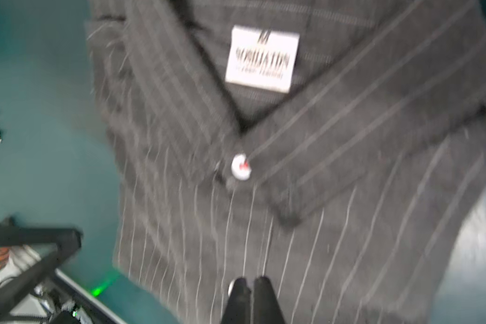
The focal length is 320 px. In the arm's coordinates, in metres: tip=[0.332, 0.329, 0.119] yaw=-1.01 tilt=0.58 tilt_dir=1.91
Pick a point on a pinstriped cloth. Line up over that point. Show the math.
Pinstriped cloth: pixel (387, 138)
Going straight down, the gripper lands at: (314, 188)
Offset right in the picture ≈ 0.028 m
Offset up in the picture ≈ 0.029 m
Picture right, in the arm's axes = (cos(yaw), sin(yaw)) = (cos(-1.01), sin(-1.01)) = (0.532, -0.847)
Picture up, in the arm's axes = (-sin(yaw), cos(yaw)) = (0.847, 0.532)
Move = offset right · picture right + offset up · picture up = 0.028 · (0.532, -0.847) + 0.029 · (0.847, 0.532) = (0.039, -0.008) m
Target = tip + move = (0.332, 0.329) + (0.039, -0.008) = (0.371, 0.321) m
Length of the move = √(0.039² + (-0.008)²) = 0.040 m
Lined up before moving (within 0.02 m)? 0.040 ≥ 0.02, so no
